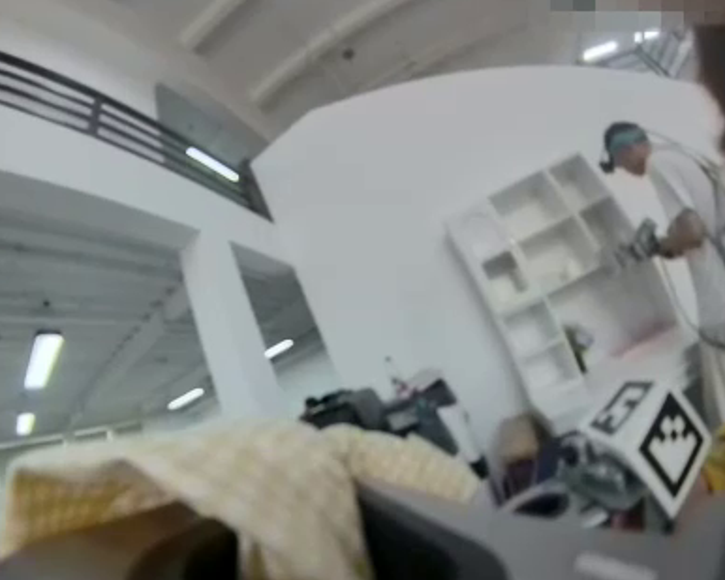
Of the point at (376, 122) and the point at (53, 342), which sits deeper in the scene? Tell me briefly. The more distant is the point at (376, 122).
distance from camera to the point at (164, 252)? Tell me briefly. That's 176 cm.
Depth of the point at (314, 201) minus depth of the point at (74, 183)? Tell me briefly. It's 157 cm deeper.
